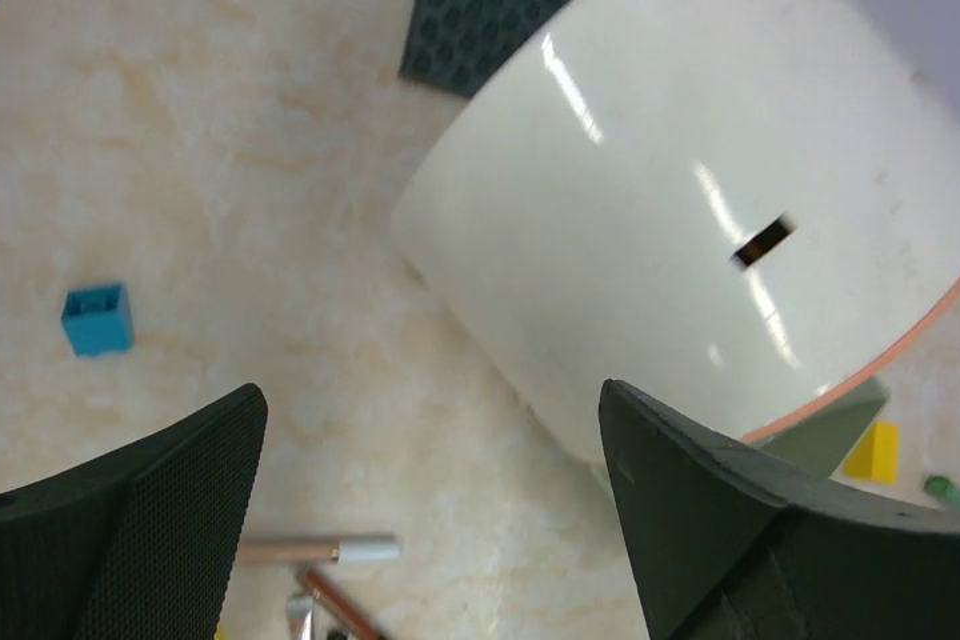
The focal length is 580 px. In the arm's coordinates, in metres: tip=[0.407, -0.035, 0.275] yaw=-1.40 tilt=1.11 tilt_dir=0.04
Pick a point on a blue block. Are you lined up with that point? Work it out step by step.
Blue block: at (99, 314)
Spot straight below the gripper: (335, 430)
Offset right in the picture ≈ -0.144 m
Offset up in the picture ≈ 0.063 m
Picture right, in the arm's axes = (cos(yaw), sin(yaw)) = (cos(-1.40), sin(-1.40)) = (0.170, -0.985)
Picture up, in the arm's axes = (-sin(yaw), cos(yaw)) = (0.985, 0.170)
Move = offset right × picture right + offset up × picture up = -0.144 × (0.170, -0.985) + 0.063 × (0.985, 0.170) = (0.038, 0.153) m
Goal = tip + move = (0.407, -0.035) + (0.038, 0.153) = (0.445, 0.118) m
Length of the move = √(0.038² + 0.153²) = 0.158 m
Lined up (within 0.02 m)? 0.158 ≥ 0.02, so no
